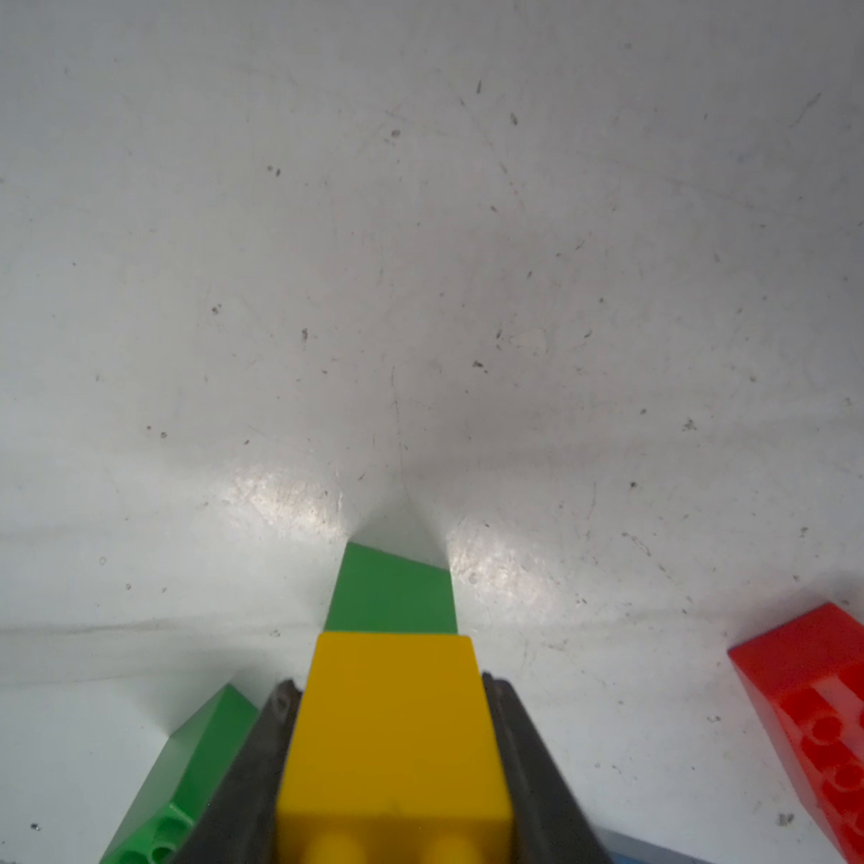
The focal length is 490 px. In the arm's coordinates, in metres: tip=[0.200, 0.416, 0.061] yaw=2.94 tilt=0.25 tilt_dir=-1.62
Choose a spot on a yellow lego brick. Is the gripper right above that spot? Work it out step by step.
Yellow lego brick: at (391, 790)
Spot straight below the gripper: (402, 628)
Offset right in the image ≈ 0.000 m
Offset up in the image ≈ 0.011 m, ignoring height (the point only appears below the landing spot because of the viewpoint)
Image right, in the arm's axes = (cos(yaw), sin(yaw)) = (cos(2.94), sin(2.94)) = (-0.980, 0.200)
Image up, in the arm's axes = (-sin(yaw), cos(yaw)) = (-0.200, -0.980)
Move = offset right × image right + offset up × image up = 0.000 × (-0.980, 0.200) + 0.011 × (-0.200, -0.980) = (-0.002, -0.011) m
Goal = tip + move = (0.200, 0.416) + (-0.002, -0.011) = (0.198, 0.405) m
Distance to move = √((-0.002)² + (-0.011)²) = 0.011 m
Lined up (within 0.02 m)? 0.011 < 0.02, so yes
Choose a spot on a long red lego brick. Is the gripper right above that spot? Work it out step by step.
Long red lego brick: at (824, 676)
Spot straight below the gripper: (402, 628)
Offset right in the image ≈ 0.108 m
Offset up in the image ≈ -0.013 m
Image right, in the arm's axes = (cos(yaw), sin(yaw)) = (cos(2.94), sin(2.94)) = (-0.980, 0.200)
Image up, in the arm's axes = (-sin(yaw), cos(yaw)) = (-0.200, -0.980)
Move = offset right × image right + offset up × image up = 0.108 × (-0.980, 0.200) + (-0.013) × (-0.200, -0.980) = (-0.103, 0.034) m
Goal = tip + move = (0.200, 0.416) + (-0.103, 0.034) = (0.097, 0.450) m
Distance to move = √((-0.103)² + 0.034²) = 0.108 m
Lined up (within 0.02 m)? 0.108 ≥ 0.02, so no
